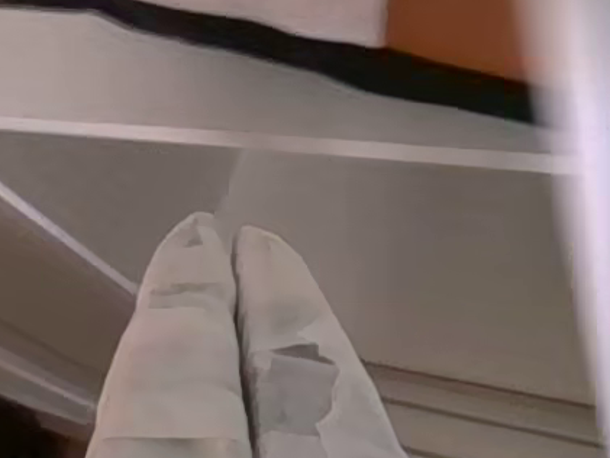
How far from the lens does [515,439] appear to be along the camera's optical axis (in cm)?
87.4

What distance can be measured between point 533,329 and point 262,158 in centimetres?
31.7

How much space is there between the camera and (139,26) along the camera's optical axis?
0.46 metres

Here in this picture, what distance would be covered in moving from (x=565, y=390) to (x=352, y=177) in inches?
11.48

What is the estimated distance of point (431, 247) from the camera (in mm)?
954

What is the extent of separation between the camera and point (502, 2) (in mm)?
365

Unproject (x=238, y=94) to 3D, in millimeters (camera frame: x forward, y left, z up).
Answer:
(524, 39, 74)

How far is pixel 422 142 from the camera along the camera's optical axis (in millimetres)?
471

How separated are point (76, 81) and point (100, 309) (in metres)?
0.30

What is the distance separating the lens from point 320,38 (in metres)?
0.41

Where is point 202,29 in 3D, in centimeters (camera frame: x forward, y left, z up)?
(43.8, 4.9, 9.2)

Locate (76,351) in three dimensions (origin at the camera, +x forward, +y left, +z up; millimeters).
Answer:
(795, 201, -107)

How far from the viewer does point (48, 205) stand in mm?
711

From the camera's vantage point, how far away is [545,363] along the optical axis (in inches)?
34.92

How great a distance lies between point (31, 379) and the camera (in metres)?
0.74
